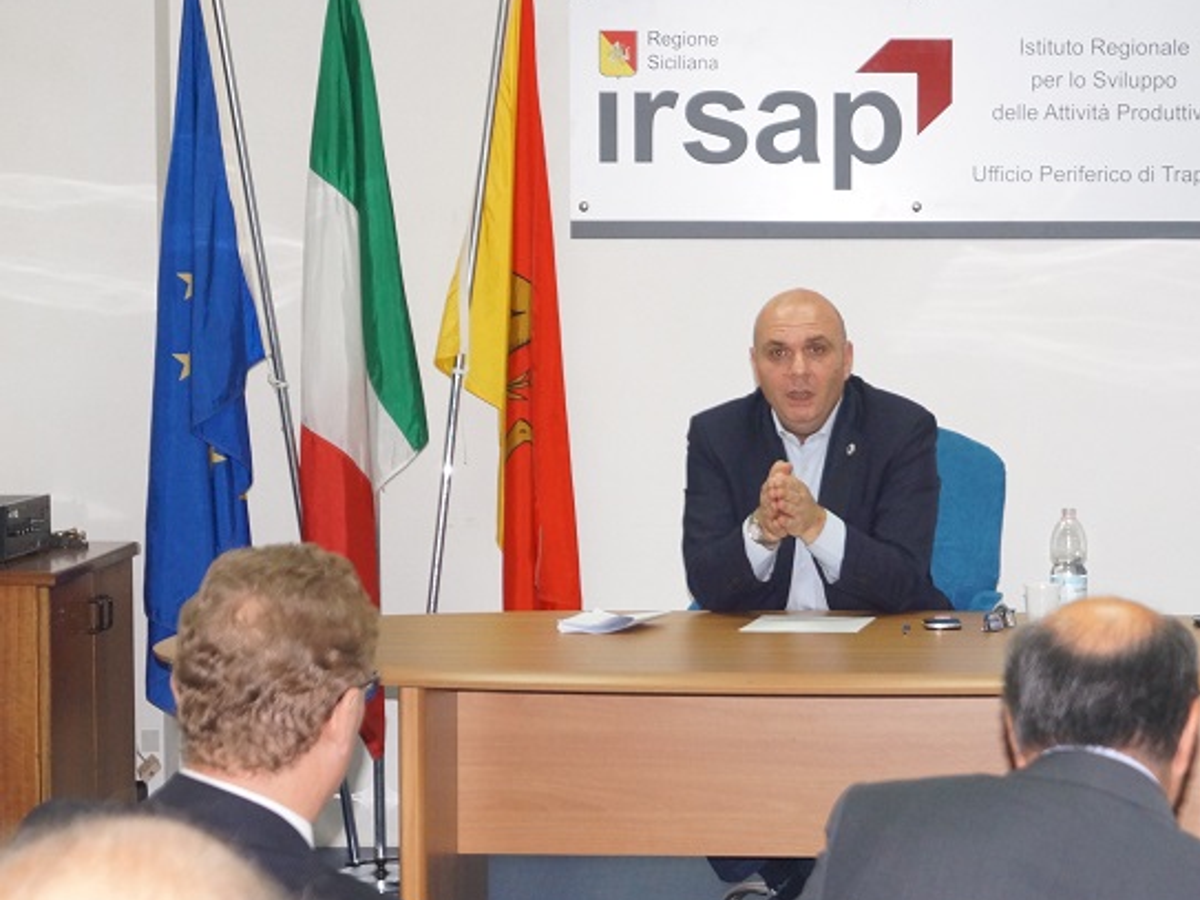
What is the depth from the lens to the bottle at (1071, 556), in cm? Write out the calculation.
Edges: (1068, 507), (1070, 602)
True size across the line of sight: about 17.0 cm
Size in pixels = sqrt((1070 - 1068)^2 + (602 - 507)^2) = 95 px
Focal length: about 4020 px
Depth = focal length * true size / size in pixels = 4020 * 17.0 / 95 = 719.4 cm
